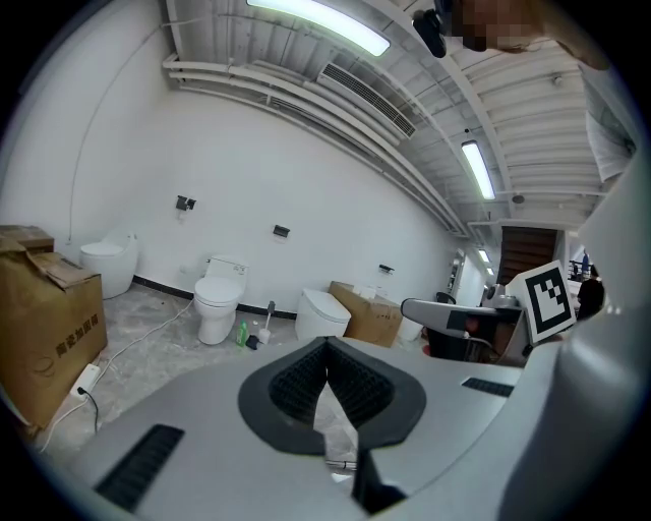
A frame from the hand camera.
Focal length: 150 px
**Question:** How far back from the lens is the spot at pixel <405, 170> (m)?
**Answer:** 1.99 meters

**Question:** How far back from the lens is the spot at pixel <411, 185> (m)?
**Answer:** 2.38 meters

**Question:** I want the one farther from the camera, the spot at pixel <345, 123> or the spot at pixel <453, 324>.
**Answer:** the spot at pixel <345, 123>

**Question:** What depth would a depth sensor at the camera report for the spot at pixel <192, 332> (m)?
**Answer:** 1.00 meters

